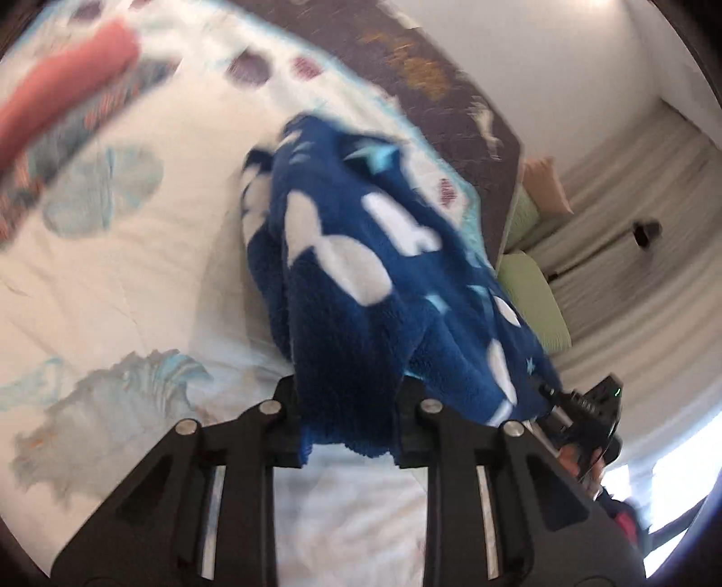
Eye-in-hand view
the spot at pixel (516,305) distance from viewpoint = 1.03 m
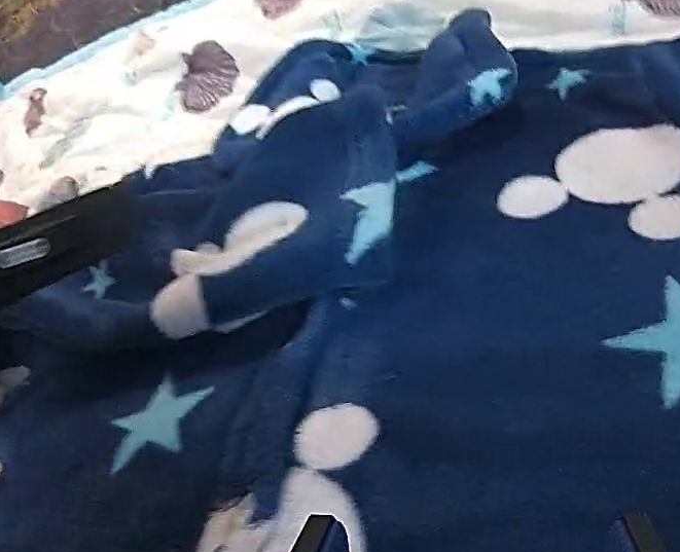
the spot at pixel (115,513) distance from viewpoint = 0.22 m
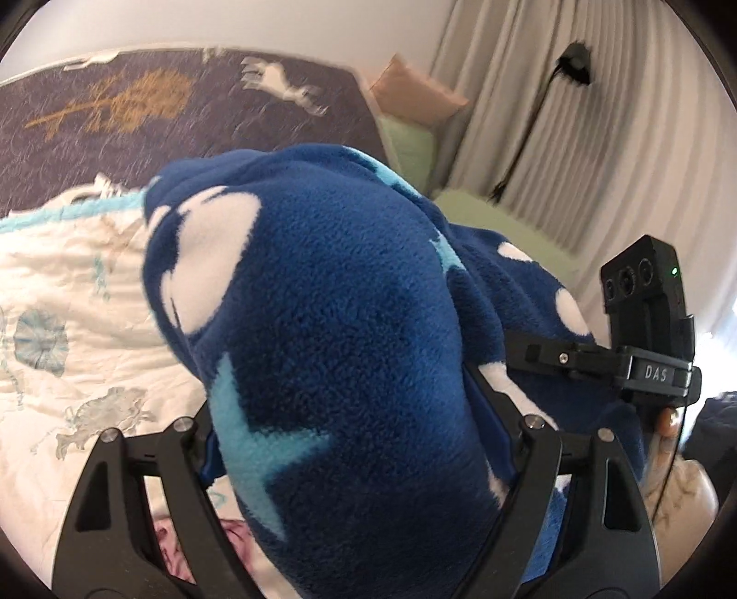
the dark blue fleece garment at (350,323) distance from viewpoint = 0.07 m
